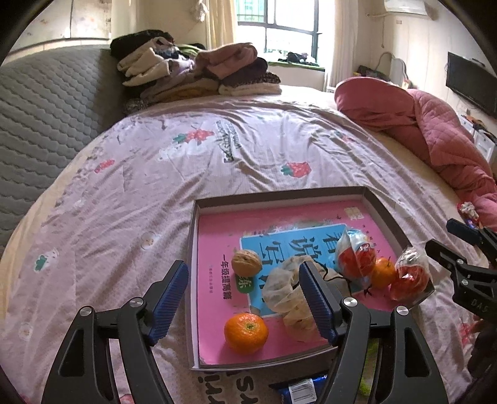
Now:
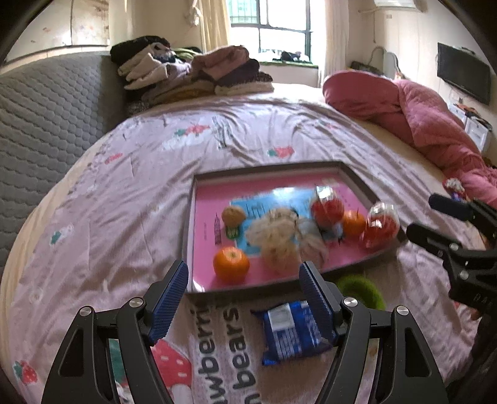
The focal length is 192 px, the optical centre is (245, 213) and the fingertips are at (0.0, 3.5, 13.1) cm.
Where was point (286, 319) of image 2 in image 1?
[309, 395]
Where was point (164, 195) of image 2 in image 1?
[159, 223]
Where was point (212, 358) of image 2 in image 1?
out of view
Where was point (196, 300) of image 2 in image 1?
[204, 370]
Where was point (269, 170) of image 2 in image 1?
[285, 197]
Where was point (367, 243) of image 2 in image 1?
[392, 293]
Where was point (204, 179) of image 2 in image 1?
[207, 206]
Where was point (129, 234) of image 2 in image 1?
[119, 274]
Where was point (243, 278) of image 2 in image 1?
[259, 348]
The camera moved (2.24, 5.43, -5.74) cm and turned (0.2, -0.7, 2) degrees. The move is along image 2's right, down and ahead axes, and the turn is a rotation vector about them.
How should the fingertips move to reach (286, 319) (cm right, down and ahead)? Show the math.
In image 1: (309, 395)
Lens distortion: too large to triangulate
Estimated depth ≈ 15.6 cm
Right of the camera ≈ 3.8 cm
Down from the camera ≈ 9.9 cm
Offset = (right, down, depth) − fingertips = (3.8, 9.9, 15.6) − (0.0, 3.5, 13.1) = (3.8, 6.4, 2.5) cm
Between the fingers? no
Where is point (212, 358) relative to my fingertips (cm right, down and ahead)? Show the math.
In image 1: out of view, so can't triangulate
Estimated depth ≈ 14.8 cm
Right of the camera ≈ -3.3 cm
Down from the camera ≈ 14.3 cm
Offset = (right, down, depth) − fingertips = (-3.3, 14.3, 14.8) − (0.0, 3.5, 13.1) = (-3.3, 10.8, 1.7) cm
Between the fingers? no
